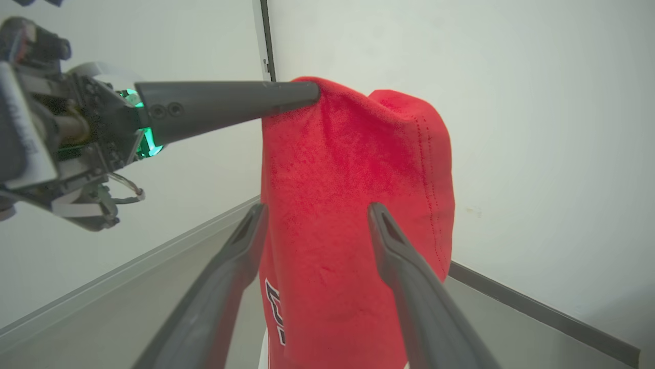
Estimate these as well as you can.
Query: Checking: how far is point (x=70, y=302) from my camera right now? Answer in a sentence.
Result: The distance from the camera to point (x=70, y=302) is 609 millimetres.
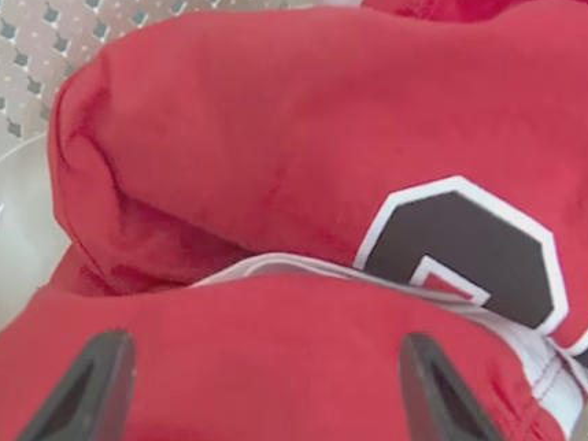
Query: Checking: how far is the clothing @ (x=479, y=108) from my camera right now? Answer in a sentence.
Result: The distance from the camera to the clothing @ (x=479, y=108) is 151 millimetres.
